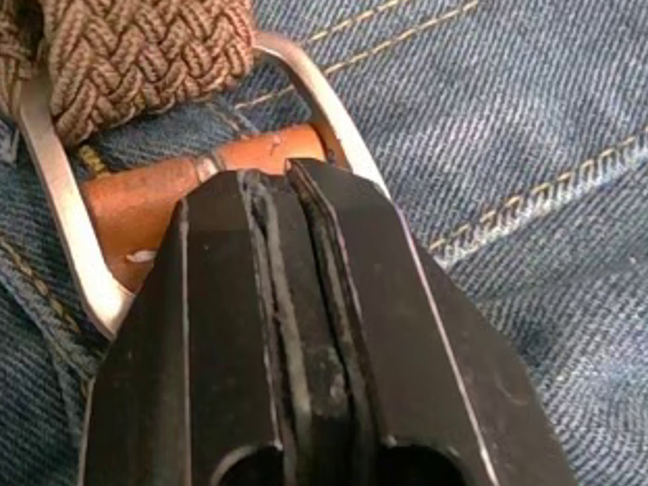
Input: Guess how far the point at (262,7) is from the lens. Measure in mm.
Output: around 124 mm
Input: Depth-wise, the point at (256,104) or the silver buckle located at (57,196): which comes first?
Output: the silver buckle located at (57,196)
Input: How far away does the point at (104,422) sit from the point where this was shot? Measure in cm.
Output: around 6.1 cm
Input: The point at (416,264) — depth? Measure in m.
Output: around 0.072 m
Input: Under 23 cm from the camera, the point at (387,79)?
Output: yes
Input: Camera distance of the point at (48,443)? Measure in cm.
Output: around 9.7 cm
